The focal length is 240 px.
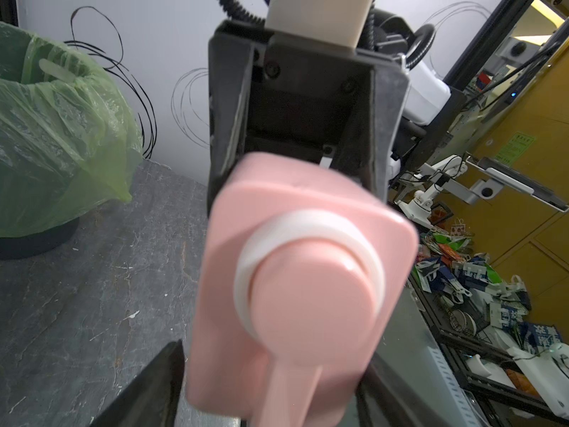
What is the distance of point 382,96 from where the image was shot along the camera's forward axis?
113 millimetres

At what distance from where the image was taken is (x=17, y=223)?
9.45 inches

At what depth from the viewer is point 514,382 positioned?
2.284 ft

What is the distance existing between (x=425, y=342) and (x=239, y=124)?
73.1cm

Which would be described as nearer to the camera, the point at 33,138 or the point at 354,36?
the point at 354,36

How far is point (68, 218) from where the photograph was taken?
28.4 centimetres

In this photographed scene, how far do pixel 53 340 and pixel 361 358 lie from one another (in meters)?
0.387

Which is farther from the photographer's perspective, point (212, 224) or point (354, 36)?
point (354, 36)

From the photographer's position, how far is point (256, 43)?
119mm

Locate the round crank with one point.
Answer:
(310,292)

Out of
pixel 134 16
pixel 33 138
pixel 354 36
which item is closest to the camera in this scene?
pixel 354 36

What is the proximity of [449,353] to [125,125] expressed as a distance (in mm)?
850

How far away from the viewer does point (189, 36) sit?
553 millimetres

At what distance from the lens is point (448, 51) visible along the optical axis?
600 millimetres

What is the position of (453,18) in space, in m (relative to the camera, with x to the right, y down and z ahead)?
(0.374, -0.407, 0.568)

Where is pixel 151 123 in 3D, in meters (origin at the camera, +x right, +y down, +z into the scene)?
(-0.377, -0.238, 0.647)

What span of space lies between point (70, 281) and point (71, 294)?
22mm

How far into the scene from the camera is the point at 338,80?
127 mm
